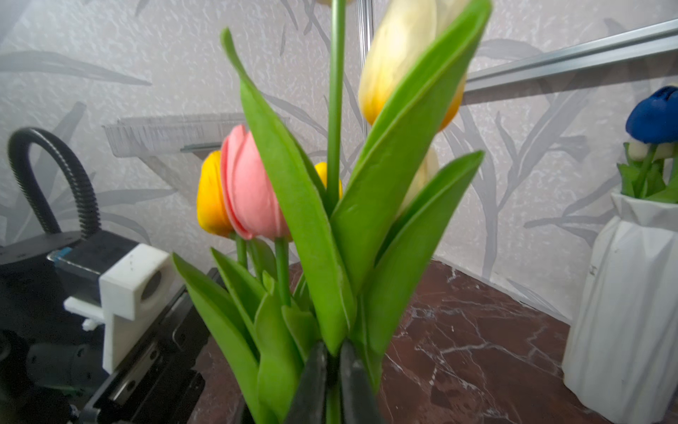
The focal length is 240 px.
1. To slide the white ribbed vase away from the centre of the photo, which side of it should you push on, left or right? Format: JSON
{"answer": "left"}
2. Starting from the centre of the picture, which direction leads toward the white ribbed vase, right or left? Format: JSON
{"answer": "right"}
